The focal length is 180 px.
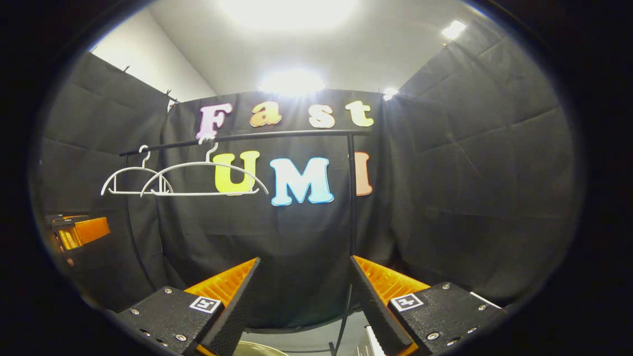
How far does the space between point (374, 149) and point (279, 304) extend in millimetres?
1278

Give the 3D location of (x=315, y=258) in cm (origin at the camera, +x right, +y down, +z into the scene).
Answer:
(0.1, 51.7, 92.6)

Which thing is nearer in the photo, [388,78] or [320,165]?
[320,165]

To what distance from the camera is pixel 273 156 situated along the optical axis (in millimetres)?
1054

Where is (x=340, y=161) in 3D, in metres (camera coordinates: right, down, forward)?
(0.144, -0.113, 1.069)

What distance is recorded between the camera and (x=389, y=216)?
3.338 feet

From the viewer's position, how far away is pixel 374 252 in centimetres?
101.9

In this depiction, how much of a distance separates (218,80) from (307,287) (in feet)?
10.156

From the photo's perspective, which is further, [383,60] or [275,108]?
[383,60]

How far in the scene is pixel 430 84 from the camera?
2.263ft

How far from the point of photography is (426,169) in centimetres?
81.4

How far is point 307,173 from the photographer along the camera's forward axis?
40.17 inches

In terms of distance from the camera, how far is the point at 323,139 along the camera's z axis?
111.3cm

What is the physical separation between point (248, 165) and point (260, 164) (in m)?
0.075

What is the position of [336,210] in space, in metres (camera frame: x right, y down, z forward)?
(0.116, 0.209, 0.991)

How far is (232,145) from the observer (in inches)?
41.76

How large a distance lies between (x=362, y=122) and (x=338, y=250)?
0.965 metres

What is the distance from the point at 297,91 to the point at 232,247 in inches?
51.86

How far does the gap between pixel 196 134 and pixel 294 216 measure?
3.119 ft

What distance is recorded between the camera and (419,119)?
0.852m

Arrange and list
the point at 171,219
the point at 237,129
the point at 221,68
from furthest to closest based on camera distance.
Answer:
the point at 221,68
the point at 237,129
the point at 171,219

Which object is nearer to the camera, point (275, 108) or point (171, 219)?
point (171, 219)

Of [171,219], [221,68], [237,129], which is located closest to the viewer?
[171,219]
